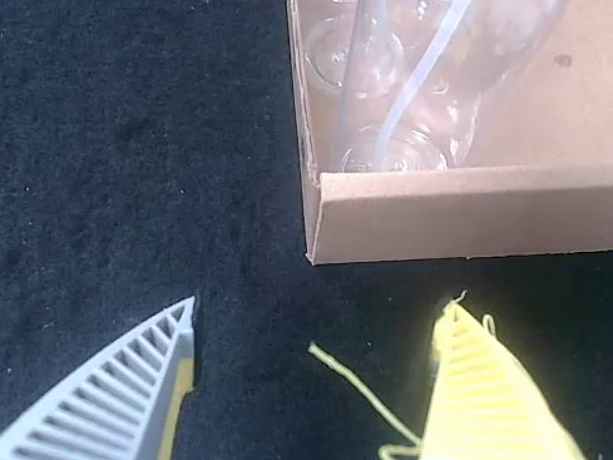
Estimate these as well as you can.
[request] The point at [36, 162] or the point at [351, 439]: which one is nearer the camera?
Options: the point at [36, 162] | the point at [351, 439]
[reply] the point at [351, 439]
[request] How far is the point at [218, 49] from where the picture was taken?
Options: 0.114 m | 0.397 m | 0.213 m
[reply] 0.213 m
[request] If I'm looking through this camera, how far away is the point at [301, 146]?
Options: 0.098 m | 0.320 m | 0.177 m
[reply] 0.177 m
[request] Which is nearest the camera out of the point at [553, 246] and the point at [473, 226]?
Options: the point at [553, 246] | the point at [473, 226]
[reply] the point at [473, 226]
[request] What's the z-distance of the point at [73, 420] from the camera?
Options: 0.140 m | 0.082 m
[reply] 0.082 m
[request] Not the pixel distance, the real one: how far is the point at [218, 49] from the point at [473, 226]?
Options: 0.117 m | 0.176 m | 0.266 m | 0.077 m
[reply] 0.117 m
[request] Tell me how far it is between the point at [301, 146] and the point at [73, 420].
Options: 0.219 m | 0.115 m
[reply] 0.115 m
